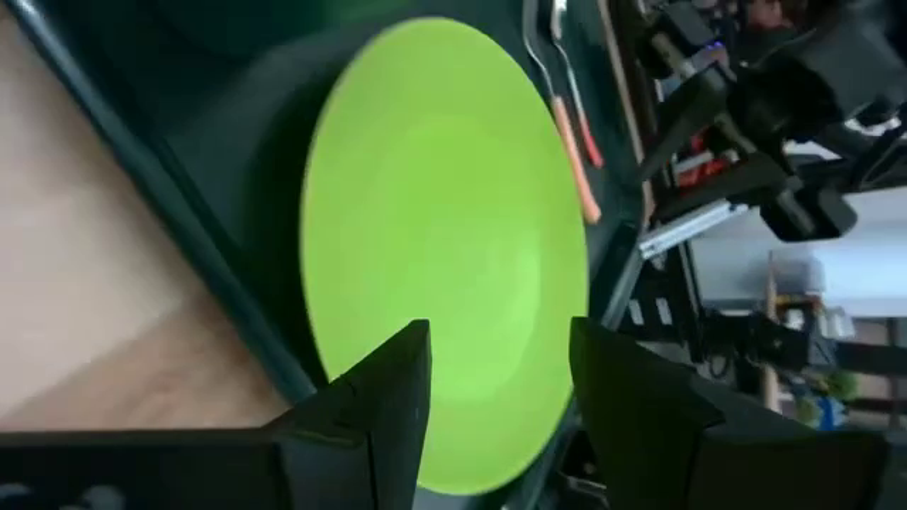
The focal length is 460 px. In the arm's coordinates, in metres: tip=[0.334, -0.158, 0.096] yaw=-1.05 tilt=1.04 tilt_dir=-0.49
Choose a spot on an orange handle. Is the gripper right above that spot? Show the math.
Orange handle: pixel (587, 200)
Going straight down, the gripper lands at: (288, 333)
Gap right in the image ≈ 0.285 m
Gap up in the image ≈ 0.107 m
Image right, in the arm's axes = (cos(yaw), sin(yaw)) = (cos(-1.05), sin(-1.05)) = (0.498, -0.867)
Image up, in the arm's axes = (-sin(yaw), cos(yaw)) = (0.867, 0.498)
Move = gap right × image right + gap up × image up = 0.285 × (0.498, -0.867) + 0.107 × (0.867, 0.498) = (0.235, -0.194) m
New position = tip + move = (0.334, -0.158) + (0.235, -0.194) = (0.569, -0.352) m
Distance to move = √(0.235² + (-0.194)²) = 0.305 m
Lined up (within 0.02 m)? 0.305 ≥ 0.02, so no
